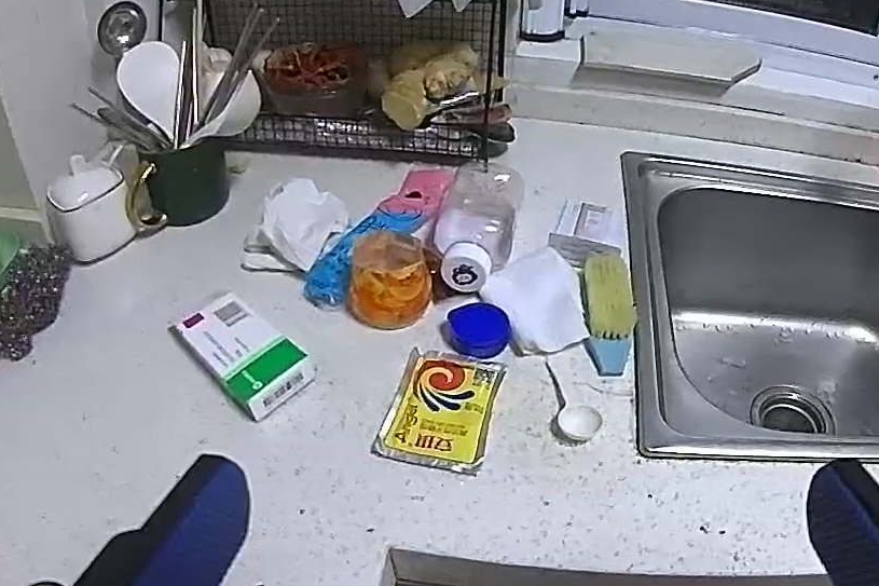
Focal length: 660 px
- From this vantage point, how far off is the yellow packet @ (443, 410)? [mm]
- The camera is 433 mm from the yellow packet @ (443, 410).
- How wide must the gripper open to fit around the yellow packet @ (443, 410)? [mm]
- 68 mm
